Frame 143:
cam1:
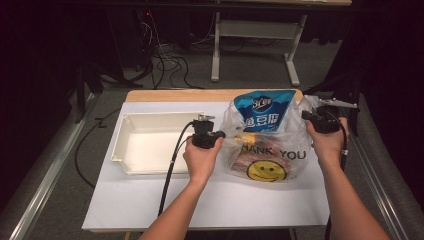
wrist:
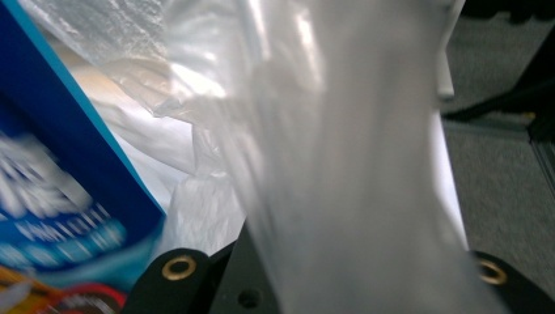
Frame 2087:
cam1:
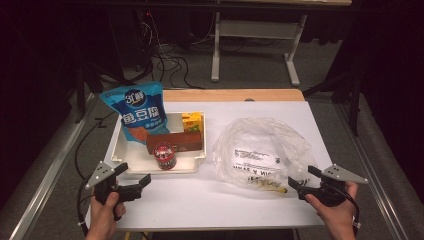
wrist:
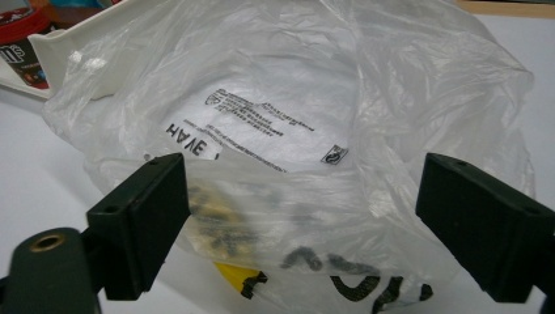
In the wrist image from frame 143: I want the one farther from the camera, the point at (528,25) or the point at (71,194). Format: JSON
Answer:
{"answer": "point at (528,25)"}
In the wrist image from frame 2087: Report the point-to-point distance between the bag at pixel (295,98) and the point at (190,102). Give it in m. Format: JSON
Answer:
{"answer_m": 0.11}
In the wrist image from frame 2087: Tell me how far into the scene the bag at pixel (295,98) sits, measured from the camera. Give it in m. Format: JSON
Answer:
{"answer_m": 0.28}
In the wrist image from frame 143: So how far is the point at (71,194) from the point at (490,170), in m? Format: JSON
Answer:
{"answer_m": 1.21}
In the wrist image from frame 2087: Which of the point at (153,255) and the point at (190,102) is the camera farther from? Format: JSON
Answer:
{"answer": "point at (190,102)"}
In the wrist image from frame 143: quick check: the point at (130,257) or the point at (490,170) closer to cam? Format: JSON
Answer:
{"answer": "point at (130,257)"}
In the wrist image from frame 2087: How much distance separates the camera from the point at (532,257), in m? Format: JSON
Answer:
{"answer_m": 0.06}
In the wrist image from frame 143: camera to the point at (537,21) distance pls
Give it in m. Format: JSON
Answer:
{"answer_m": 1.54}
